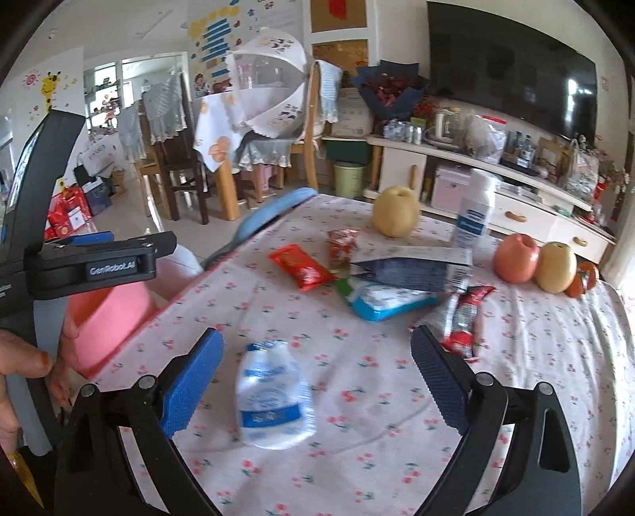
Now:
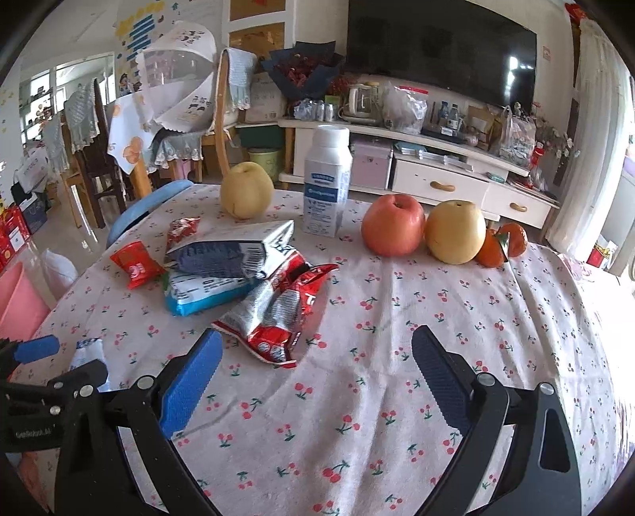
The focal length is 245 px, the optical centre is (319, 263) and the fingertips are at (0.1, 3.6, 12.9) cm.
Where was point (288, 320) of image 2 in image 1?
[469, 327]
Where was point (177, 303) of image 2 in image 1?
[374, 309]
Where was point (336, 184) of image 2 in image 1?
[484, 221]
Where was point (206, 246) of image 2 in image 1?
[410, 262]
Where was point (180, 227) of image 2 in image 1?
[346, 237]
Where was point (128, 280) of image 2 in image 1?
[293, 282]
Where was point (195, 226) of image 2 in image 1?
[355, 238]
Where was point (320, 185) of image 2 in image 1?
[472, 219]
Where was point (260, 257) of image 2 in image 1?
[462, 277]
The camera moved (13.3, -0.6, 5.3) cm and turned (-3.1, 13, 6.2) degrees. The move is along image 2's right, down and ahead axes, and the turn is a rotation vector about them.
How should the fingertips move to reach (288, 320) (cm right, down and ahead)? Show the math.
In image 1: (469, 327)
Lens distortion: too large to triangulate
Estimated depth ≈ 19.1 cm
Right of the camera ≈ -2.5 cm
Down from the camera ≈ 4.6 cm
Offset = (right, down, depth) - fingertips = (-2.5, 4.6, 19.1) - (0.1, 3.6, 12.9) = (-2.6, 1.0, 6.2) cm
Would the fingertips close on that exact spot? no
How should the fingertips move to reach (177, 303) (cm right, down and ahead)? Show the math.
In image 1: (374, 309)
Lens distortion: too large to triangulate
Estimated depth ≈ 19.4 cm
Right of the camera ≈ -12.9 cm
Down from the camera ≈ 3.7 cm
Offset = (right, down, depth) - fingertips = (-12.9, 3.7, 19.4) - (0.1, 3.6, 12.9) = (-13.0, 0.1, 6.5) cm
Would the fingertips close on that exact spot? no
